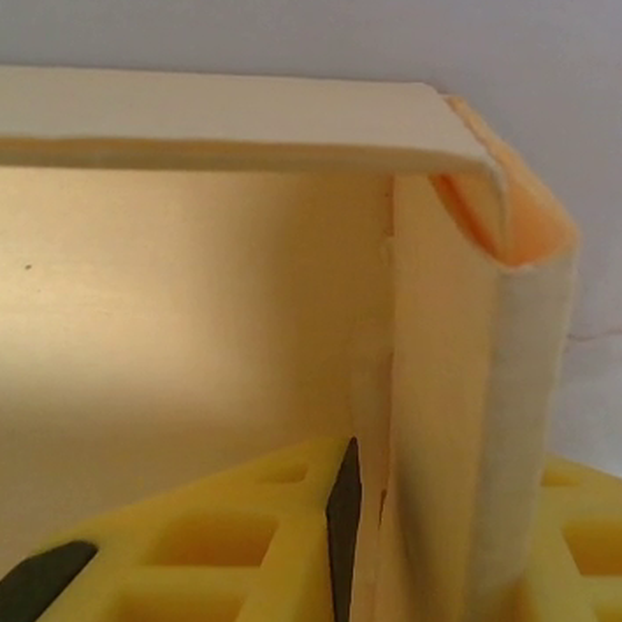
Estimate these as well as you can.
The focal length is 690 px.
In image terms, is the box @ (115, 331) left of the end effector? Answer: Yes
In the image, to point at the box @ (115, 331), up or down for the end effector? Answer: Go up.
